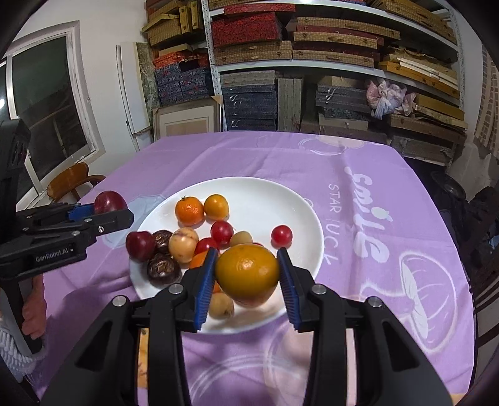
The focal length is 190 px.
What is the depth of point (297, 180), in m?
0.38
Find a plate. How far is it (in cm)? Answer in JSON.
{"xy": [281, 200], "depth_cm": 29.2}
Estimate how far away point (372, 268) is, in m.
0.20
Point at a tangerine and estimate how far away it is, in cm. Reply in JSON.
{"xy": [189, 211], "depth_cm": 27.1}
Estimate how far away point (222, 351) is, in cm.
15.3
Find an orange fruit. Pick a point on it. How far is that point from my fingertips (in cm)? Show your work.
Where the fingertips would meet: pixel (248, 258), depth: about 12.9 cm
Orange fruit: pixel (246, 271), depth: about 9.8 cm
Forward = object depth - fingertip depth = 9.8 - 12.9 = -3.1 cm
Right of the fingertips: about -0.1 cm
Down from the fingertips: about -0.2 cm
Total distance = sqrt(forward^2 + right^2 + down^2) = sqrt((-3.1)^2 + (-0.1)^2 + (-0.2)^2) = 3.1 cm
